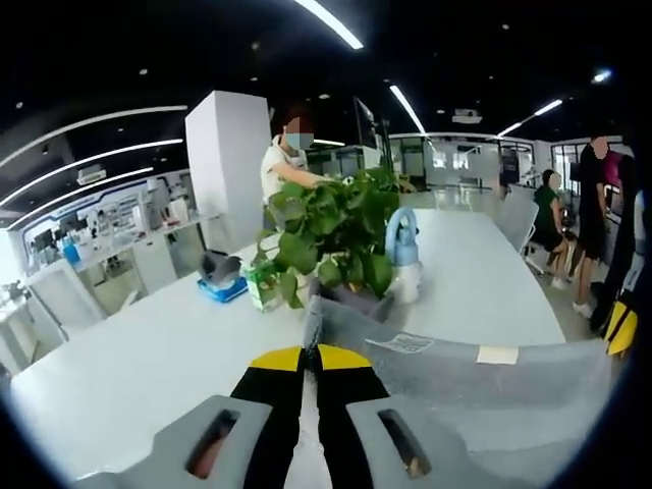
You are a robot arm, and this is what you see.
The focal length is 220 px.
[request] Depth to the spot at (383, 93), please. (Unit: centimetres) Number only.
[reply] 328.8
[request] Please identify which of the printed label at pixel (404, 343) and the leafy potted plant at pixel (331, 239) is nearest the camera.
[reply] printed label
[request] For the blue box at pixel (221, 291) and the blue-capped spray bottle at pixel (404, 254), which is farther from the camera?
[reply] blue box
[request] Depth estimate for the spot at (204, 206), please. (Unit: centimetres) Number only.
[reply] 315.9
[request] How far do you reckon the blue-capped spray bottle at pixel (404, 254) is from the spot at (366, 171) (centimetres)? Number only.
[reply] 18.9
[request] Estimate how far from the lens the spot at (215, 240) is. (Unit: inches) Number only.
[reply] 128.6
